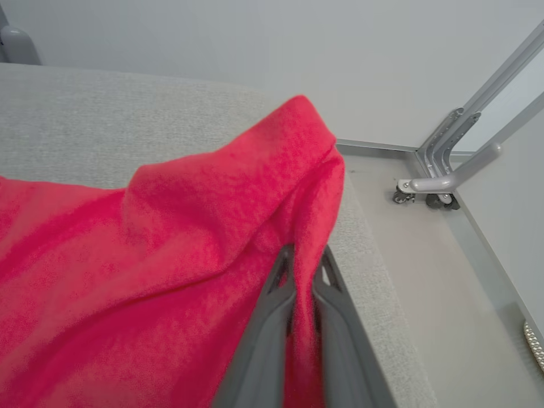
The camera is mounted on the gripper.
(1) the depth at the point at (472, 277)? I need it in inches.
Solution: 26.8
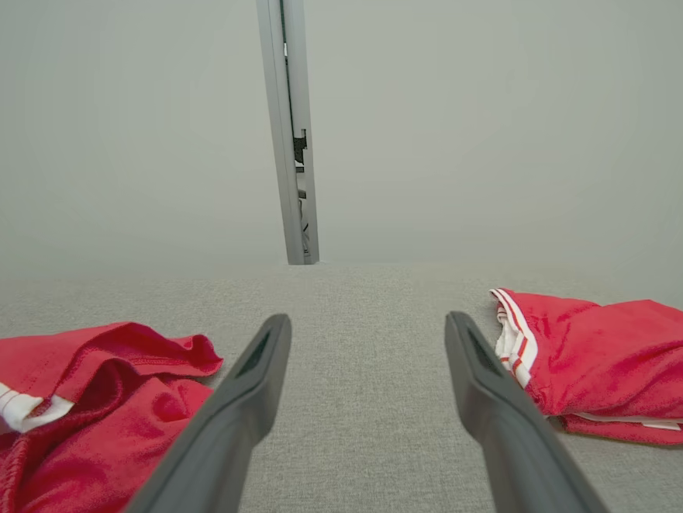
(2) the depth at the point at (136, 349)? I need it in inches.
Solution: 9.2
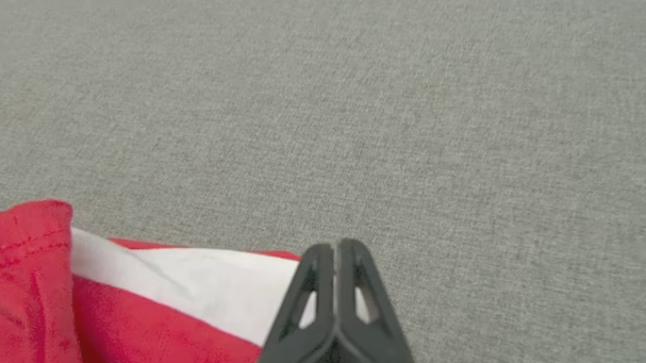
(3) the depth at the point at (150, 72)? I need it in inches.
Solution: 12.2
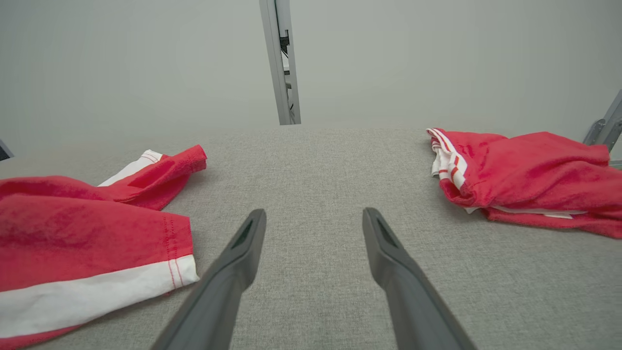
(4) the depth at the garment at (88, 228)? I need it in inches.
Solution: 6.9
